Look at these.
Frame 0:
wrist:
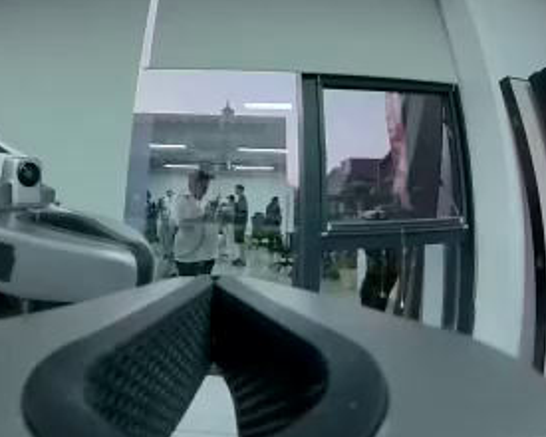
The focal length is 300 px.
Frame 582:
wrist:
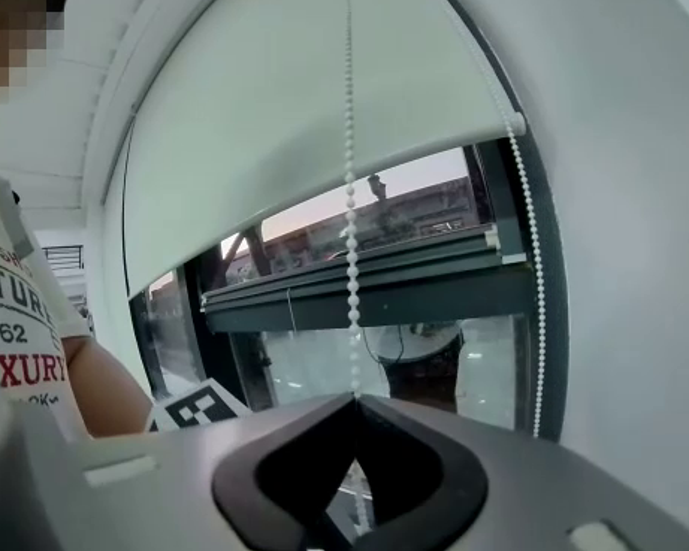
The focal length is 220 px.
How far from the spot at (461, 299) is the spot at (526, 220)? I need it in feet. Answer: about 0.5 feet
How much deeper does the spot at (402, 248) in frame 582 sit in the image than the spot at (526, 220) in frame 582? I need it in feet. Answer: about 0.3 feet
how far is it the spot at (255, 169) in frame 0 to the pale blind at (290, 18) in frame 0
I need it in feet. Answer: about 2.7 feet
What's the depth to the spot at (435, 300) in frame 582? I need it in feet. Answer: about 1.1 feet
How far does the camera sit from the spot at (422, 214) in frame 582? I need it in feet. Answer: about 1.3 feet
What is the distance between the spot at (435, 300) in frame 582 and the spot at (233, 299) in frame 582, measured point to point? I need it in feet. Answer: about 1.6 feet
